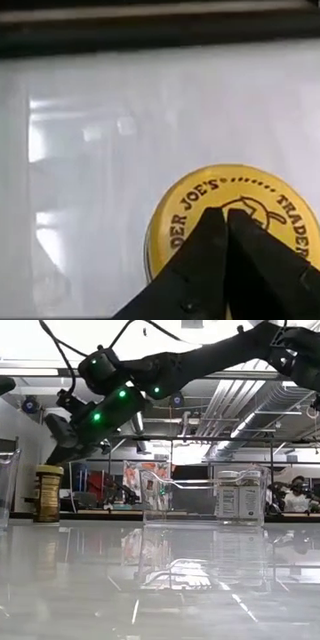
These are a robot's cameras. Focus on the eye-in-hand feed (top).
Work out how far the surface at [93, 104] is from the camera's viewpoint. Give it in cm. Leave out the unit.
25.1
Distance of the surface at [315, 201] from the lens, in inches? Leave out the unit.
8.8
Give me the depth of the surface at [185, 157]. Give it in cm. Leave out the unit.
23.5
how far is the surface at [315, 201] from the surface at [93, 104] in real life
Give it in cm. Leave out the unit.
13.6
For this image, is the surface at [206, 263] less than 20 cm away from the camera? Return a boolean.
true
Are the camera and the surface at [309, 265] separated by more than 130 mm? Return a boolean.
false
